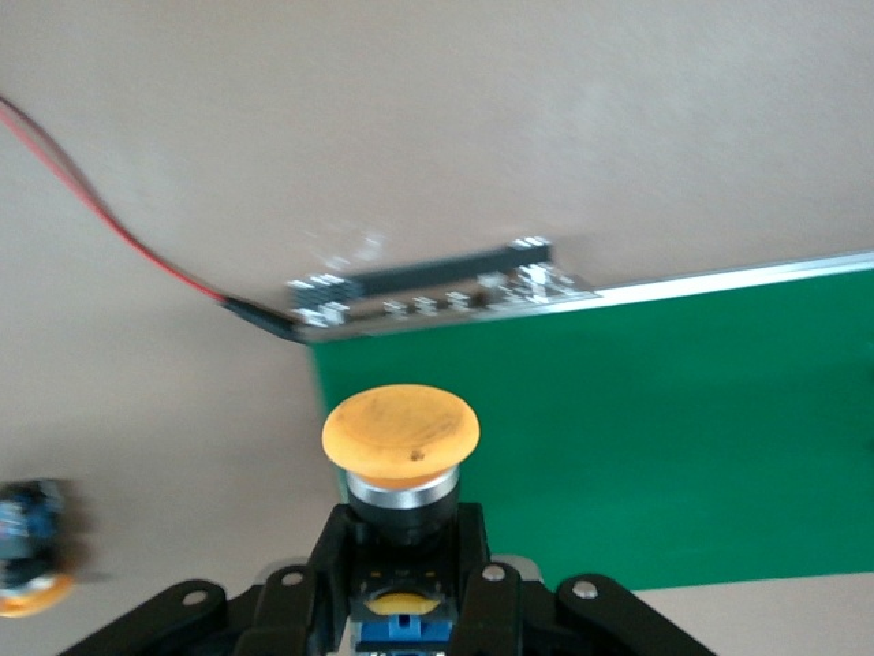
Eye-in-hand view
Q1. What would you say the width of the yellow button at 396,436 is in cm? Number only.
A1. 3.8

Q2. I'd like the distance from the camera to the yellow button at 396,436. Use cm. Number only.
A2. 12.9

